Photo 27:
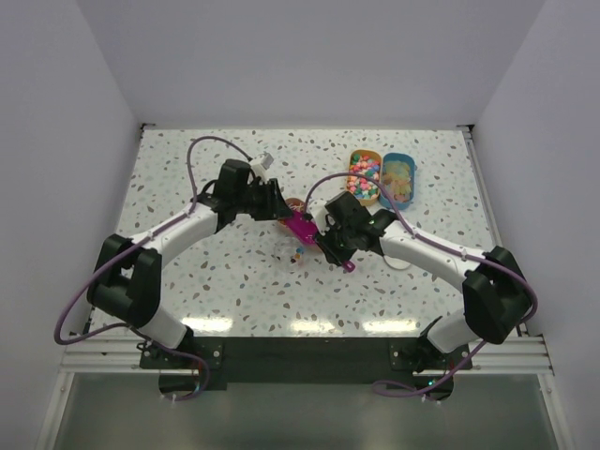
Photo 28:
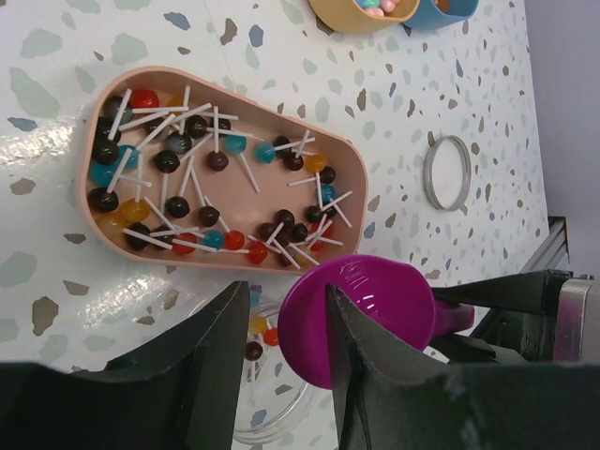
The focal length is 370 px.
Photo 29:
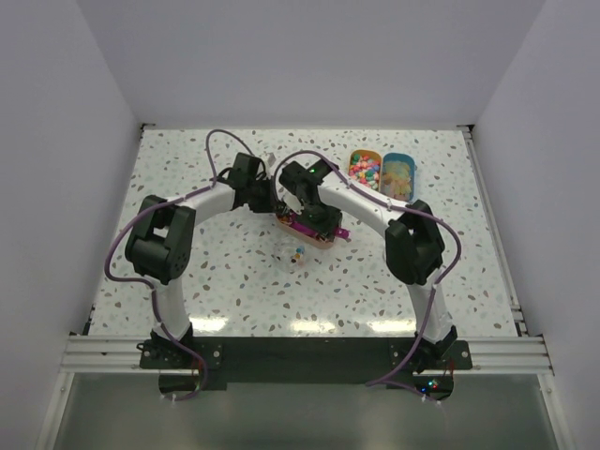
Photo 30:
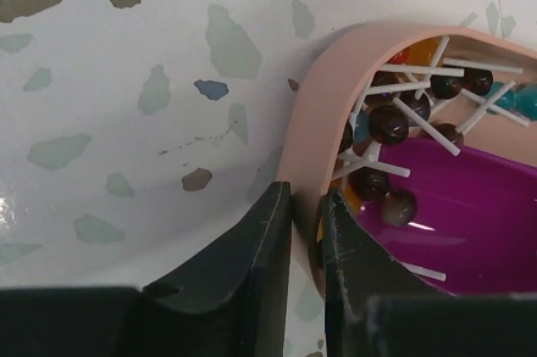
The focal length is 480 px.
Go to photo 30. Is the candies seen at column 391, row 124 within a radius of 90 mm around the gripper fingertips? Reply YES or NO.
YES

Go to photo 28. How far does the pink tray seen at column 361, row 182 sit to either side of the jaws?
Probably 52 mm right.

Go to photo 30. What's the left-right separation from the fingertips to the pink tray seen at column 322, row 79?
It's 5 mm right.

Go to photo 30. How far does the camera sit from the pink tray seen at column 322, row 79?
Its depth is about 153 mm.

